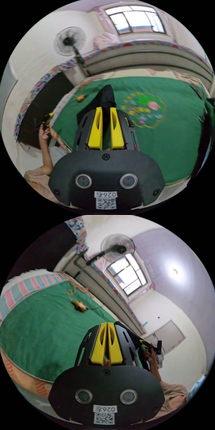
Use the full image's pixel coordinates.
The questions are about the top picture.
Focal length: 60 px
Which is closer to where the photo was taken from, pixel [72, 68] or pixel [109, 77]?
pixel [109, 77]
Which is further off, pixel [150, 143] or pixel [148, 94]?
pixel [148, 94]
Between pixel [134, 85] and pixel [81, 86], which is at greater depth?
pixel [81, 86]
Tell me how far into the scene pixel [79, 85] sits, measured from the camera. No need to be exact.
892 mm
